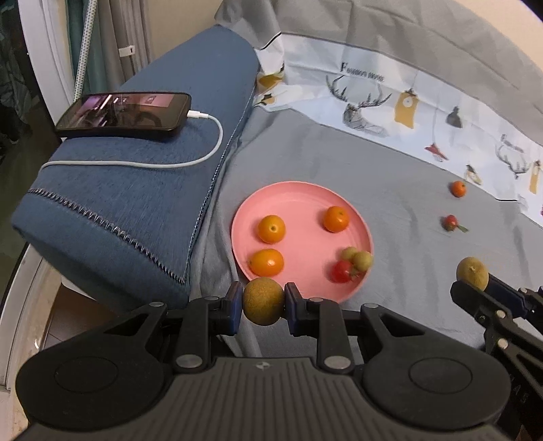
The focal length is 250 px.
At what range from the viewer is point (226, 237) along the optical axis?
32.1 cm

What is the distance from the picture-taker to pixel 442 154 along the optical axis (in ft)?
1.800

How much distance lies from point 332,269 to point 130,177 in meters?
0.269

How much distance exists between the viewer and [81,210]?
17.3cm

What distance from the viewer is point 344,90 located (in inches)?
23.38

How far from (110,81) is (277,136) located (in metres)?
0.597

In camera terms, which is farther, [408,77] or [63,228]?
[408,77]

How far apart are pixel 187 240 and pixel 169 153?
0.102 metres

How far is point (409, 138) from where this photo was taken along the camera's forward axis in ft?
1.824

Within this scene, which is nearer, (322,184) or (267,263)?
(267,263)

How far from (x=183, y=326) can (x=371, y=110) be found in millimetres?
689

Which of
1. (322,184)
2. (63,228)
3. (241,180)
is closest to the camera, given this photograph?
(63,228)

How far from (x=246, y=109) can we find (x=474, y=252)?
0.565 meters

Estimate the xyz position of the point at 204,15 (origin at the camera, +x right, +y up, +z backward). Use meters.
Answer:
(-0.216, 0.747, -0.641)

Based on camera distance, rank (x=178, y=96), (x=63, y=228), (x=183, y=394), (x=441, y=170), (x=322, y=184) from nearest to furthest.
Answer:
1. (x=183, y=394)
2. (x=63, y=228)
3. (x=178, y=96)
4. (x=322, y=184)
5. (x=441, y=170)

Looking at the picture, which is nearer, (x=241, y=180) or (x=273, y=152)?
(x=241, y=180)

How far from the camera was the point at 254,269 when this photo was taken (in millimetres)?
311

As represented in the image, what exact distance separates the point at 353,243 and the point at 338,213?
0.165 ft

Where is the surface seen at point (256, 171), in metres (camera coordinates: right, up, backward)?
(-0.015, 0.090, -0.405)

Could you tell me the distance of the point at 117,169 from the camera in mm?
204

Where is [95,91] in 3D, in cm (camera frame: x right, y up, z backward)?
(-51.8, 41.3, -56.0)

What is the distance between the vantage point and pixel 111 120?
21.9 cm

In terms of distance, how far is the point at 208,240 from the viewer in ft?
1.061
